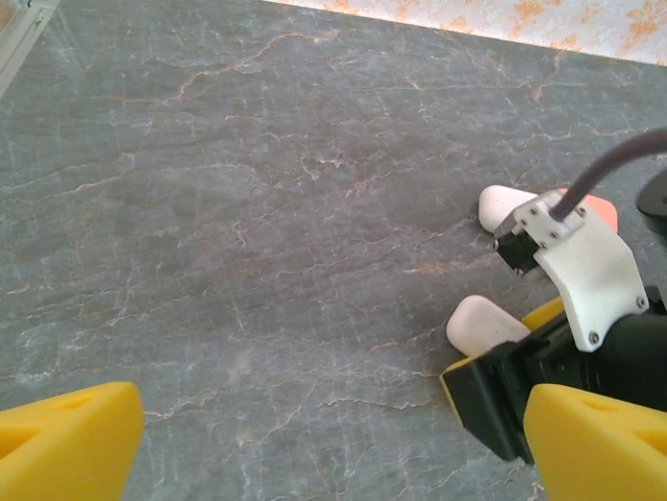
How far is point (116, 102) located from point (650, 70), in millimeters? Somewhere around 594 mm.
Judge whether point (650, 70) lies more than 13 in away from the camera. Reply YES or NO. YES
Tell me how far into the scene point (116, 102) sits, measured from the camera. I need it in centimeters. Its depth is about 36.7 cm.
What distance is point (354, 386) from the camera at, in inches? 11.0 in or so.
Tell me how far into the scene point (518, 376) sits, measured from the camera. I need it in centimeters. Point (518, 376) sits about 20.7 cm away.
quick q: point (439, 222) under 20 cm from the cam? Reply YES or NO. NO
